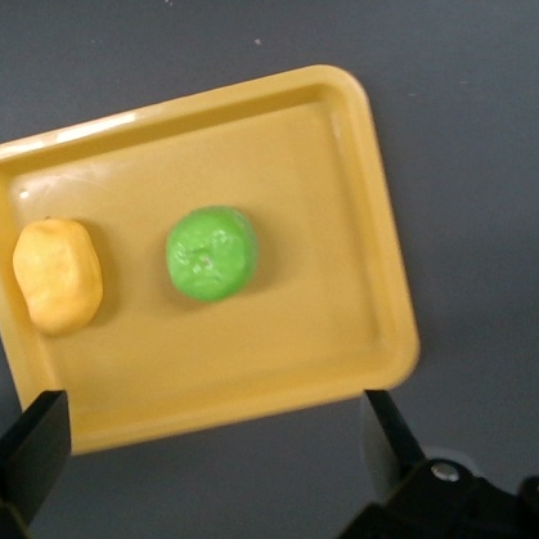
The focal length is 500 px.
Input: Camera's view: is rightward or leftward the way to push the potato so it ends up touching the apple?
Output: rightward
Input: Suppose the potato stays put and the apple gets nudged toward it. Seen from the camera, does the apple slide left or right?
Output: left
